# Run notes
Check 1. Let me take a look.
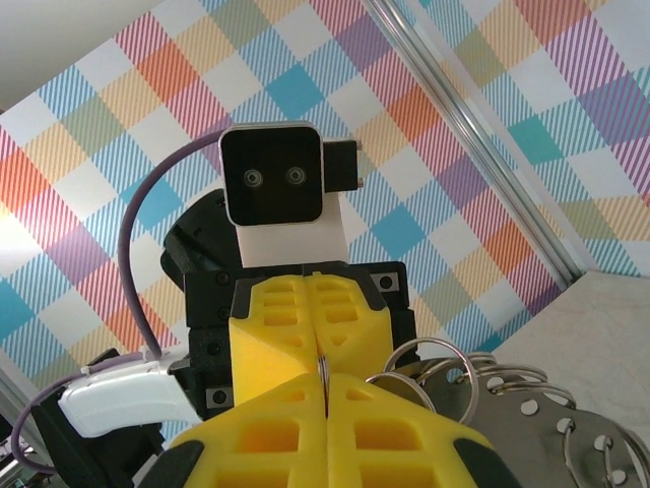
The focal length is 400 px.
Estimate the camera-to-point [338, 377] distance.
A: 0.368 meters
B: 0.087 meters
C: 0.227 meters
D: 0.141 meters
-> B: 0.087 meters
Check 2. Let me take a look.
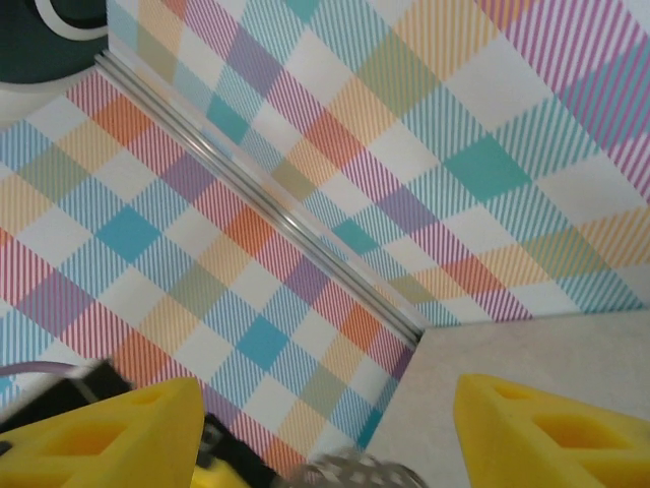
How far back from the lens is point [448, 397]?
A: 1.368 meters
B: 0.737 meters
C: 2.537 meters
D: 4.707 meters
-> B: 0.737 meters
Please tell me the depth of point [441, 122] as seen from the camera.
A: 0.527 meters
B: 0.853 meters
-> A: 0.527 meters
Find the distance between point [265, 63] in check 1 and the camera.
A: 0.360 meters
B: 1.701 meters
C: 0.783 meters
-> C: 0.783 meters
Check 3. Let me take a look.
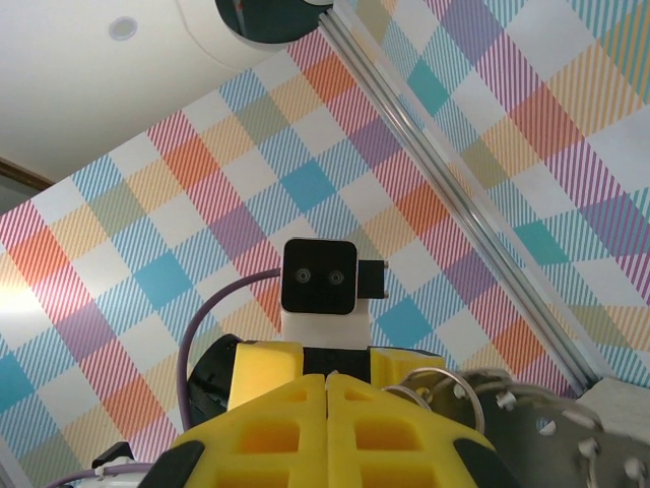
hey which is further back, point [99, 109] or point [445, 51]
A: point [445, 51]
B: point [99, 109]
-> B: point [99, 109]
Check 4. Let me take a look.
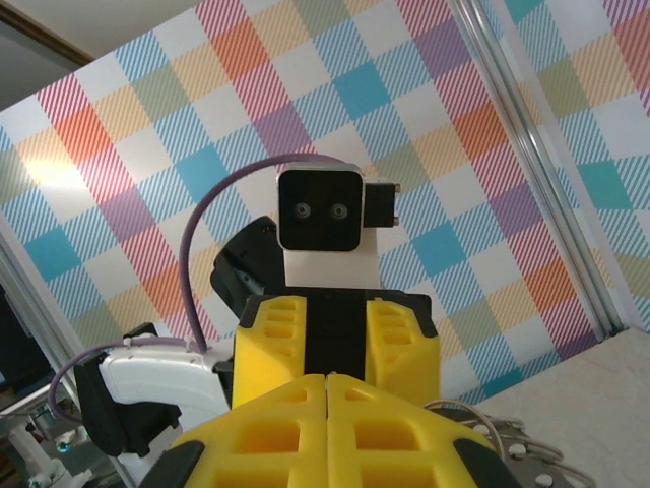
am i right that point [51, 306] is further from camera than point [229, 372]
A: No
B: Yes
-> B: Yes
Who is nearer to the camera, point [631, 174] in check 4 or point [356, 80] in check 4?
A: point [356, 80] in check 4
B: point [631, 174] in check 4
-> B: point [631, 174] in check 4
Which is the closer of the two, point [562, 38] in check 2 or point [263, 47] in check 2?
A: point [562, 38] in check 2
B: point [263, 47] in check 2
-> A: point [562, 38] in check 2
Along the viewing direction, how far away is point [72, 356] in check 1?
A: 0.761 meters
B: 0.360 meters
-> A: 0.761 meters
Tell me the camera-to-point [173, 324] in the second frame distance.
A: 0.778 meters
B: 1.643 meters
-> A: 0.778 meters
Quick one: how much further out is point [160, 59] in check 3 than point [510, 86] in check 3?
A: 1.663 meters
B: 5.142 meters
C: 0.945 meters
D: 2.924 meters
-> A: 1.663 meters
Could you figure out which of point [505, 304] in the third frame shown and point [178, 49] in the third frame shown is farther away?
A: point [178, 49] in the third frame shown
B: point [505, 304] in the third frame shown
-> A: point [178, 49] in the third frame shown
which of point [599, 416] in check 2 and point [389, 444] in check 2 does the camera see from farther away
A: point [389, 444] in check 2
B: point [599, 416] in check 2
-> A: point [389, 444] in check 2
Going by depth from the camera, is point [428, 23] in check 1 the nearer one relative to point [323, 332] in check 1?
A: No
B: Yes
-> A: No
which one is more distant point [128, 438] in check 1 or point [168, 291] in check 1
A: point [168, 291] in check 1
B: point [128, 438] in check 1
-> A: point [168, 291] in check 1
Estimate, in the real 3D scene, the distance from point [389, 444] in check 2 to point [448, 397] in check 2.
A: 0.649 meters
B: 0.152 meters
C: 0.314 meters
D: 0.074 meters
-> B: 0.152 meters
